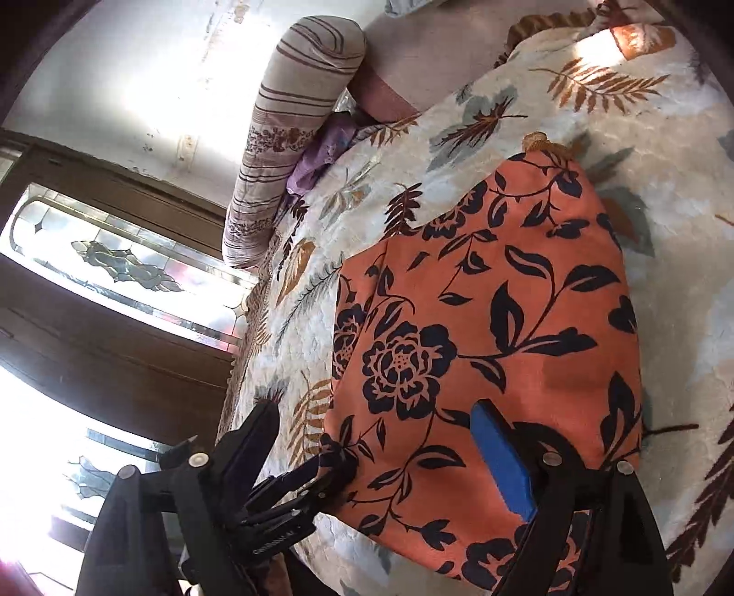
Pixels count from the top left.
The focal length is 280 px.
> need distance point column 349, row 146 to point column 323, row 109
(A) 20.1 cm
(B) 32.6 cm
(C) 12.4 cm
C
> Work out which of point column 580, row 388 and point column 349, row 146 is closer to the camera.
(A) point column 580, row 388
(B) point column 349, row 146
A
> I'm trying to figure out if point column 477, row 500 or point column 323, row 109 is closer to the camera. Which?
(A) point column 477, row 500
(B) point column 323, row 109
A
> From the camera's point of view, is point column 138, row 237 more than 40 cm away?
(A) Yes
(B) No
A
> Please report the distance between the lens and point column 355, row 152.
(A) 25.2 cm
(B) 6.7 cm
(C) 13.0 cm
(D) 48.8 cm
D
> distance from camera to point column 272, row 179?
(A) 72.6 cm
(B) 51.3 cm
(C) 36.3 cm
B
